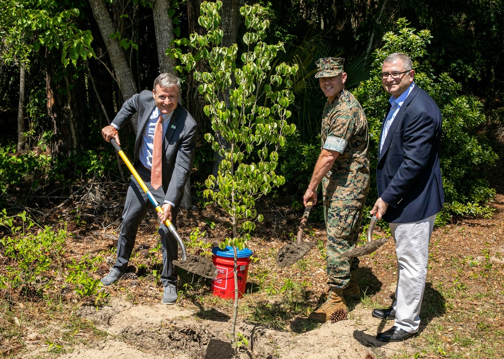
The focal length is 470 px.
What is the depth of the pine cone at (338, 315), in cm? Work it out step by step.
Edges: (329, 317), (347, 312)
Physical size ≈ 15.7 cm
Size in the image = √((347 − 329)² + (317 − 312)²) = 19 px
Depth = focal length × physical size ÷ size in the image = 470 × 15.7 ÷ 19 = 388.4 cm
